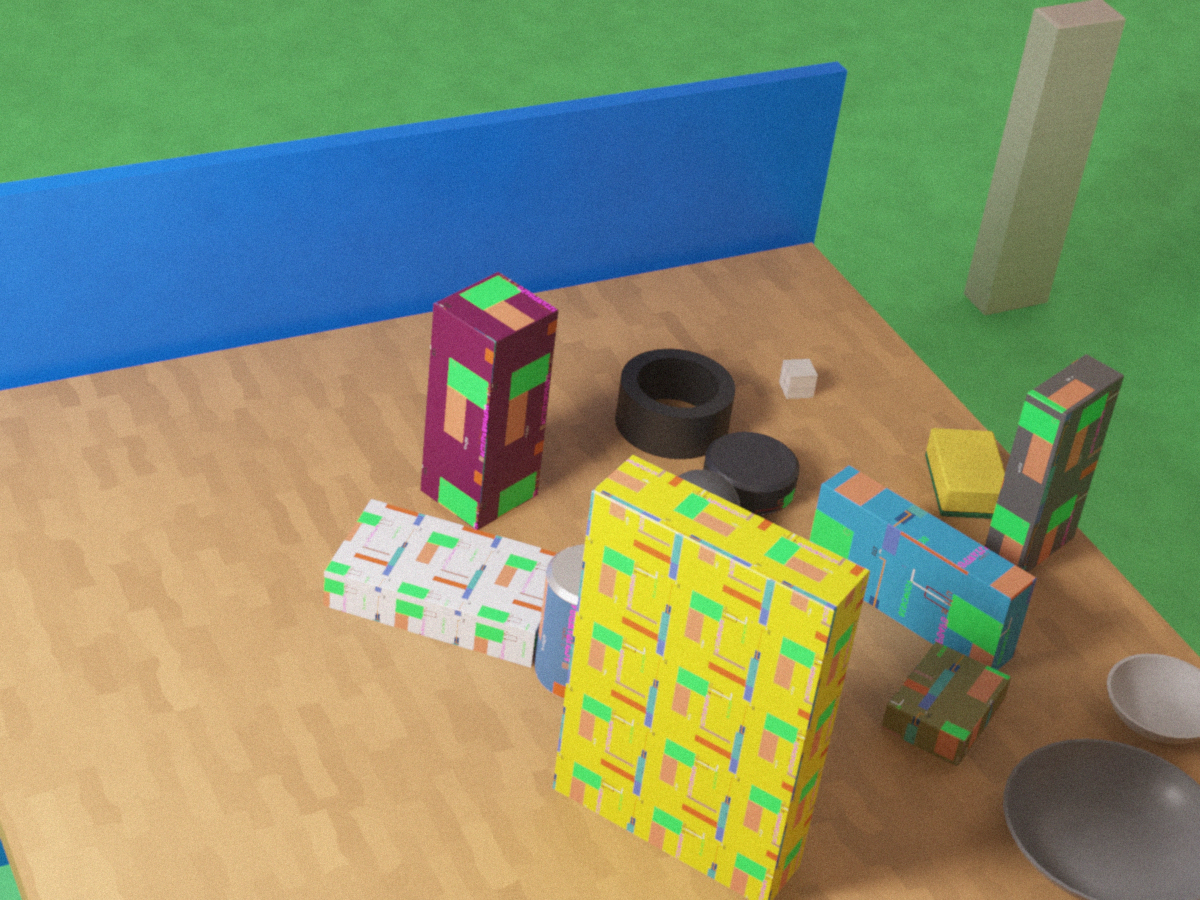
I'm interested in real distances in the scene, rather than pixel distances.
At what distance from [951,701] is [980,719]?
2.8cm

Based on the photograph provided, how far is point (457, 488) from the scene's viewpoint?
192.3cm

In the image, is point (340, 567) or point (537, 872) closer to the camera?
point (537, 872)

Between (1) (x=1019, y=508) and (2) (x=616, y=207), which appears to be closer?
(1) (x=1019, y=508)

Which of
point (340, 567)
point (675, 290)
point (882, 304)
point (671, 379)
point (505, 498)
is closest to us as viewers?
point (340, 567)

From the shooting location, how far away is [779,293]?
2269mm

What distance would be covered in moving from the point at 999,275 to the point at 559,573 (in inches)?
71.71

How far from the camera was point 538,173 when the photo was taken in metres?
2.15

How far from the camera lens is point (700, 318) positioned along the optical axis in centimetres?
221.9

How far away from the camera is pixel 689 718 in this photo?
1.58 meters

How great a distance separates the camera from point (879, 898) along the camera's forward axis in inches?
64.97

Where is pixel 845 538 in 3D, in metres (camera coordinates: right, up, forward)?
(0.208, -0.075, 1.894)

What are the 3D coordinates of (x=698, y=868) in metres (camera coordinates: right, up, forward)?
(0.073, -0.309, 1.651)

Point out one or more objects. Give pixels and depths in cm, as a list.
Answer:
- sponge [965, 472]: 201.3 cm

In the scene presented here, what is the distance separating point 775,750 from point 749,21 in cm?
278.4

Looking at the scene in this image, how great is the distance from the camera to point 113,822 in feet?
5.35

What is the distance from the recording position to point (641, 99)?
2155 mm

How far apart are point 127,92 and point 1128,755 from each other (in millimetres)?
2435
